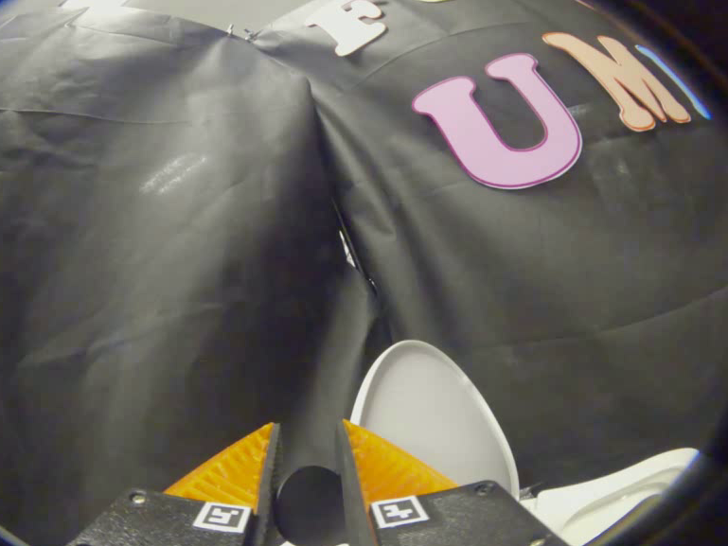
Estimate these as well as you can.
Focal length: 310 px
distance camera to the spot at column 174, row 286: 292 millimetres
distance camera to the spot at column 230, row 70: 564 millimetres
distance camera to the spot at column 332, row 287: 443 millimetres
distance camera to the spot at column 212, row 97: 477 millimetres
